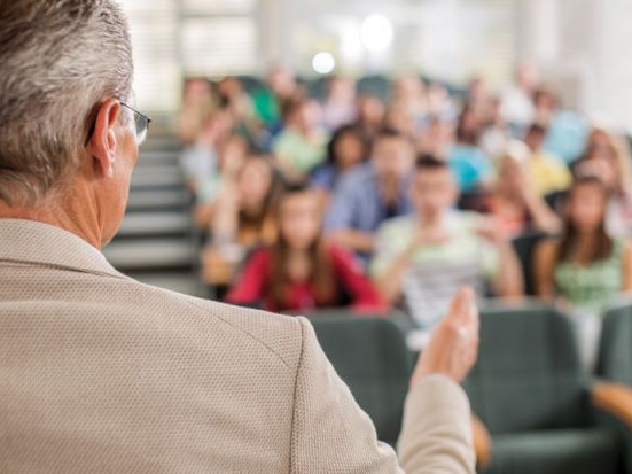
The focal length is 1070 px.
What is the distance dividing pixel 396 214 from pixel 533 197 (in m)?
0.83

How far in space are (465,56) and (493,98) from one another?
15.2ft

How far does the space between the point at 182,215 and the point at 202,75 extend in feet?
17.9

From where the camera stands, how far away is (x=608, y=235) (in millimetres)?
4627

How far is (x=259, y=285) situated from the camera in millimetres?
4062

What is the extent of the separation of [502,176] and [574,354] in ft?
6.91

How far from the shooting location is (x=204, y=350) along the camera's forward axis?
890 millimetres

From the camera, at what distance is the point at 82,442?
85 centimetres

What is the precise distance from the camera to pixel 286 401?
0.89 meters

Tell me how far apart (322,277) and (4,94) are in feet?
10.5

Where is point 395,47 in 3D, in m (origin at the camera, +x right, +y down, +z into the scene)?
(1.03, -2.47, 13.96)

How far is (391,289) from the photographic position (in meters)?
4.29

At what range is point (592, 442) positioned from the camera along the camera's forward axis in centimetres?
364

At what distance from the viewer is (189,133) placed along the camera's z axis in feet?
32.0

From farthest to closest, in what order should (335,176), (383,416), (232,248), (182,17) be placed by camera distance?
(182,17)
(335,176)
(232,248)
(383,416)

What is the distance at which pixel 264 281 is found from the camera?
407 centimetres

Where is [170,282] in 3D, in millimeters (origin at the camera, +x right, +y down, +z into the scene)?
(-992, 312, 7268)

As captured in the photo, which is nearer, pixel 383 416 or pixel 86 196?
pixel 86 196

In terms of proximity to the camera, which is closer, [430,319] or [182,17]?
[430,319]

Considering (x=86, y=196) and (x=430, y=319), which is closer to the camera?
(x=86, y=196)

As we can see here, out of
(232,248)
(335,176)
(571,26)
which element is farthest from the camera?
(571,26)

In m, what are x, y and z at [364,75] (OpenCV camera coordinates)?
(0.58, -1.95, 12.84)

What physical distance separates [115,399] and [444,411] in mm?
414
